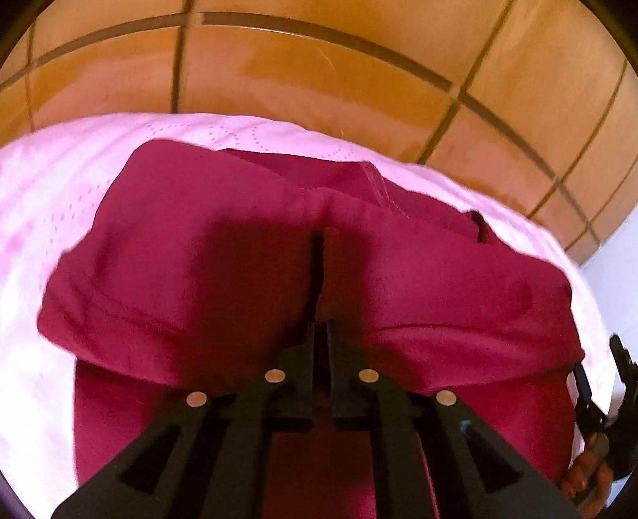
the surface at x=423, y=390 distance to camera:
11.4 centimeters
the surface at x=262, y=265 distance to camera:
12.5 centimeters
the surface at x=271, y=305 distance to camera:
11.8 centimeters
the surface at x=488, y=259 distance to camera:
17.0 centimeters
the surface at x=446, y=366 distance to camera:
12.6 centimeters
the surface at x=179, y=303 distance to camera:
10.6 centimeters
